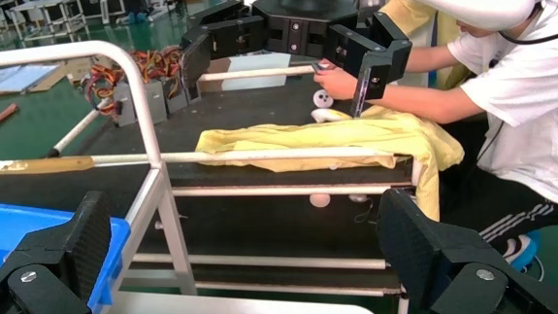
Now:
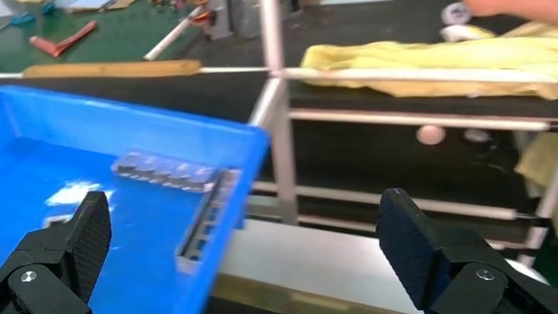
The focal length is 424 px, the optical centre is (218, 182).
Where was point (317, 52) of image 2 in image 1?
[209, 136]
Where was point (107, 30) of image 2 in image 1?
[29, 112]
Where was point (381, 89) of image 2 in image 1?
[262, 166]
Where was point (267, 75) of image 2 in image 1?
[149, 167]
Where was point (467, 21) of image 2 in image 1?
[330, 105]
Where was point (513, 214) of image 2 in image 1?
[386, 263]
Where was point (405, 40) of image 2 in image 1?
[281, 122]
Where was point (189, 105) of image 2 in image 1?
[80, 198]
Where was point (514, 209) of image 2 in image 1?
[388, 259]
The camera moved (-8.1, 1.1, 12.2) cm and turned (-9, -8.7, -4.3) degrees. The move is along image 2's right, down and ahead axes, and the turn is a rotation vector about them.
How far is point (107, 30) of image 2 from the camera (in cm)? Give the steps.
Match in image 1: (29, 112)
Lens distortion: small
With the camera's turn undone = (29, 112) rotated by (9, 8.7, 4.3) degrees = (104, 35)
Shift in y = 35 - 30 = 5 px, too small to triangulate
Depth by eye ≈ 414.3 cm
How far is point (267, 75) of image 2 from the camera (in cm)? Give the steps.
Match in image 1: (149, 167)
Lens distortion: small
With the camera's turn undone = (149, 167) rotated by (9, 8.7, 4.3) degrees = (217, 97)
Shift in x = 217 - 267 = -50 px
Pixels from centre = 217 - 218 = -1 px
Depth = (focal length · move right - pixels from centre · move ahead) / shift = (424 · (-8.1) - (-1) · 12.2) / (-50) = (-3434.4 - (-12.2)) / (-50) = -3422.2 / (-50) = 68.4 cm
